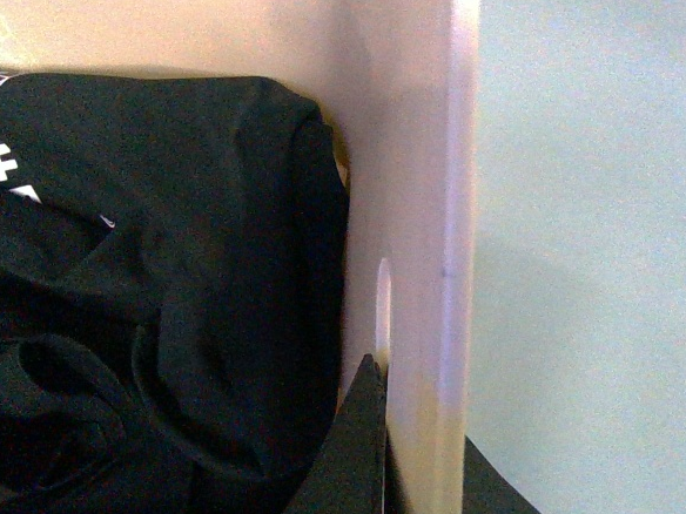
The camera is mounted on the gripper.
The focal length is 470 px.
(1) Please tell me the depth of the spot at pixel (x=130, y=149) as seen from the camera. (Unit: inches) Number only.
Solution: 7.3
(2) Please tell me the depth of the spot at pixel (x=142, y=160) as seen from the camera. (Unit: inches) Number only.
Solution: 7.3
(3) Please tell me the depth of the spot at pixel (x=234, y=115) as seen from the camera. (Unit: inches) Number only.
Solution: 7.2
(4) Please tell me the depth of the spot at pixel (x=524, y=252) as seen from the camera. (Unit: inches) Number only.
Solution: 14.1
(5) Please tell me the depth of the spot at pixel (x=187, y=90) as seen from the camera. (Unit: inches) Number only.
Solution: 7.5
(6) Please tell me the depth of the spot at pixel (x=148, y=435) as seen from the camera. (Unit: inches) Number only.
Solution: 7.7
